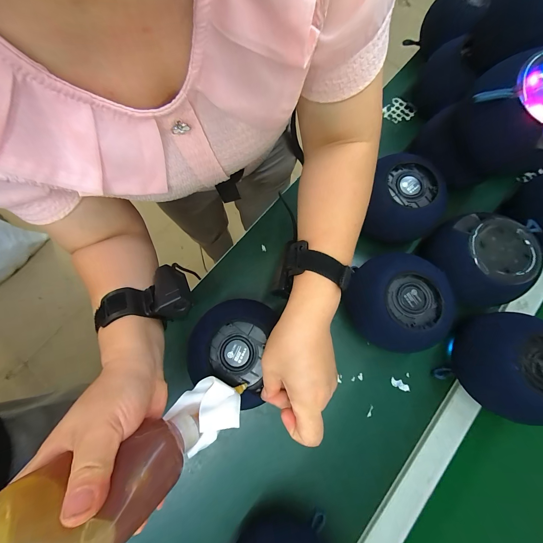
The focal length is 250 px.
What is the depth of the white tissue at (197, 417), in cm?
24.3
